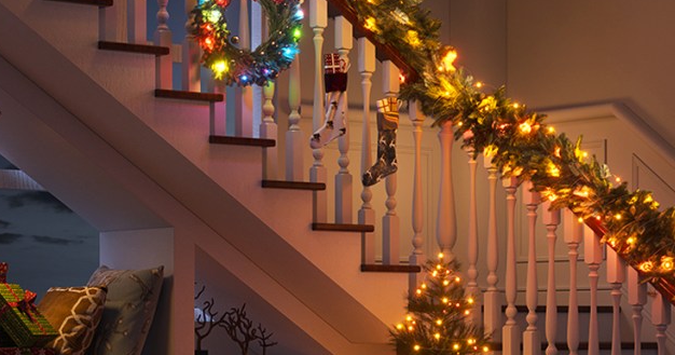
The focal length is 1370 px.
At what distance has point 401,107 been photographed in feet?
16.9

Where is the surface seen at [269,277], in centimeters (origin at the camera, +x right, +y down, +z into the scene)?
(-27, 40, 552)

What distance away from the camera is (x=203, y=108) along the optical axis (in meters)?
4.84

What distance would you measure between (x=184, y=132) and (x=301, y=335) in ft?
3.98

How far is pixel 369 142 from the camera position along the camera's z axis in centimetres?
505

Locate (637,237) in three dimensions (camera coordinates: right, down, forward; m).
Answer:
(1.04, 0.21, 4.71)

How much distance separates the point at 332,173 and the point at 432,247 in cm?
76

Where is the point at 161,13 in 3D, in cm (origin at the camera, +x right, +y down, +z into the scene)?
(-60, -56, 468)

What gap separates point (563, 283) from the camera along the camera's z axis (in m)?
6.65

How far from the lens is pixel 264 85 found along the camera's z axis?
15.9 ft

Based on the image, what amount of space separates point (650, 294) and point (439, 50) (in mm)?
1191

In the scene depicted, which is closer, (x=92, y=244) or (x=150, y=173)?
(x=150, y=173)

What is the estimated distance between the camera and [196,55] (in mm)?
4761

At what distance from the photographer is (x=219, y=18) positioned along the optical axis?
470 centimetres

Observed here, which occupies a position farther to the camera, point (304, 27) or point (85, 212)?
point (304, 27)

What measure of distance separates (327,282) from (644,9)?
7.88 feet

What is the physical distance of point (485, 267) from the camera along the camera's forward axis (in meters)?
7.06

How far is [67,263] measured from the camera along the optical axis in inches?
245

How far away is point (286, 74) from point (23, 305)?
2.00 m

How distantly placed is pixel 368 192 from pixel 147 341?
43.8 inches
